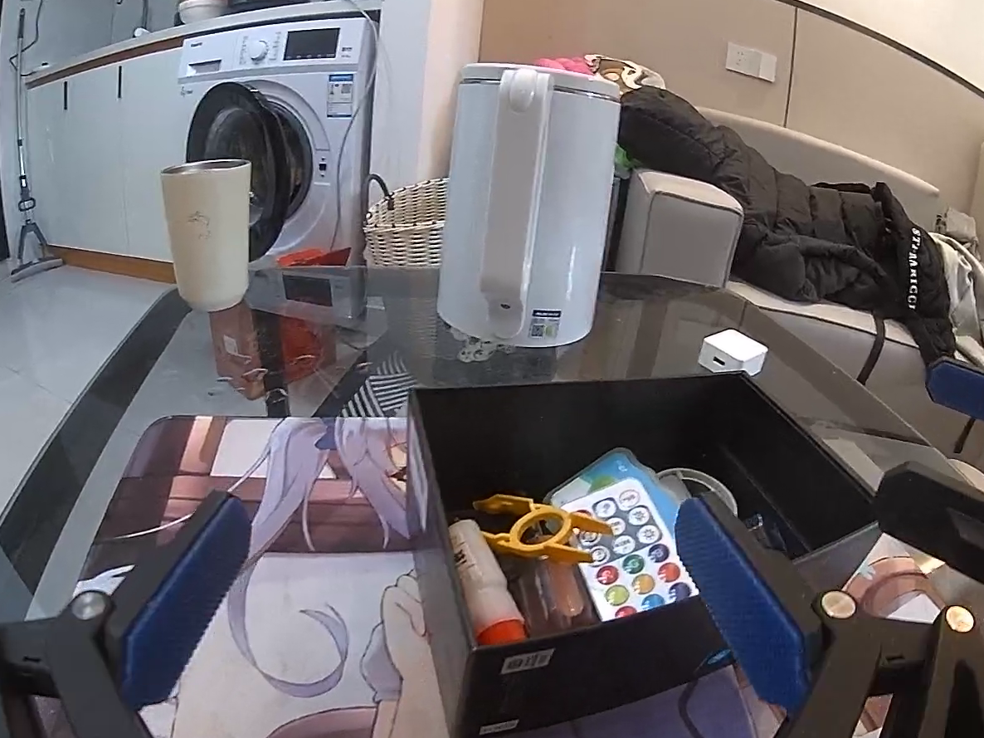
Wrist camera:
If the white kettle were turned to face toward the cream tumbler, which way would it face in the image, left or right? left
If the cream tumbler were moved to exactly where the glue bottle @ 497,621 is, would it look bigger in the photo? yes
To crop this photo so the cream tumbler is cut out but the white kettle stays in, which side should be trimmed: left or right? left
Suppose a lens blur is added that grows stronger with distance from the camera. Which of the cream tumbler or the glue bottle @ 497,621 would be more blurred? the cream tumbler
